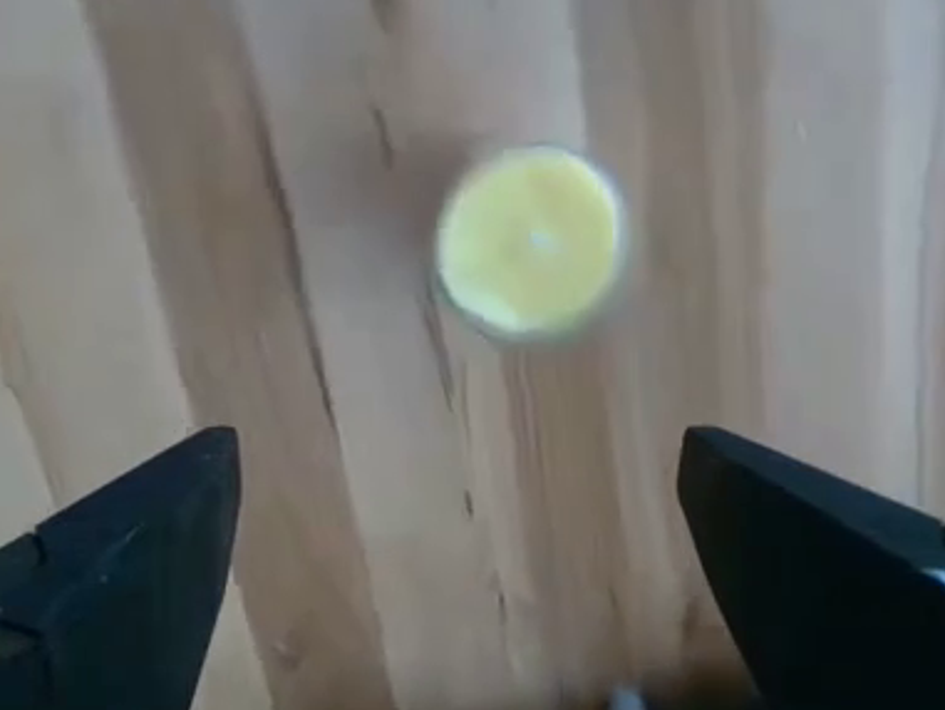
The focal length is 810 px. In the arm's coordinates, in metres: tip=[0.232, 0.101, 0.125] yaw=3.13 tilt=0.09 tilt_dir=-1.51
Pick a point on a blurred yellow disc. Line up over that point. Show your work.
Blurred yellow disc: pixel (529, 244)
Spot straight below the gripper: (444, 283)
Error right in the picture ≈ 0.021 m
Error up in the picture ≈ 0.010 m
Picture right, in the arm's axes = (cos(yaw), sin(yaw)) = (cos(3.13), sin(3.13)) = (-1.000, 0.012)
Picture up, in the arm's axes = (-sin(yaw), cos(yaw)) = (-0.012, -1.000)
Move = error right · picture right + error up · picture up = 0.021 · (-1.000, 0.012) + 0.010 · (-0.012, -1.000) = (-0.021, -0.010) m
Goal = tip + move = (0.232, 0.101) + (-0.021, -0.010) = (0.211, 0.091) m
Length of the move = √((-0.021)² + (-0.010)²) = 0.023 m
Lined up to begin with (within 0.02 m)? 0.023 ≥ 0.02, so no
